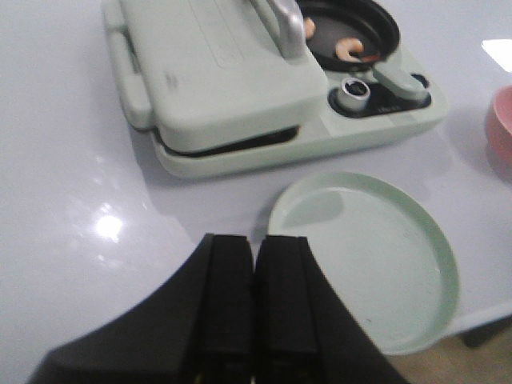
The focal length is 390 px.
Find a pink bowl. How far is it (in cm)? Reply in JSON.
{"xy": [498, 122], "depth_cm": 47.4}
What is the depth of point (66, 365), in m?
0.060
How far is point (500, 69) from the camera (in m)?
0.643
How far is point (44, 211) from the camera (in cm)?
37.8
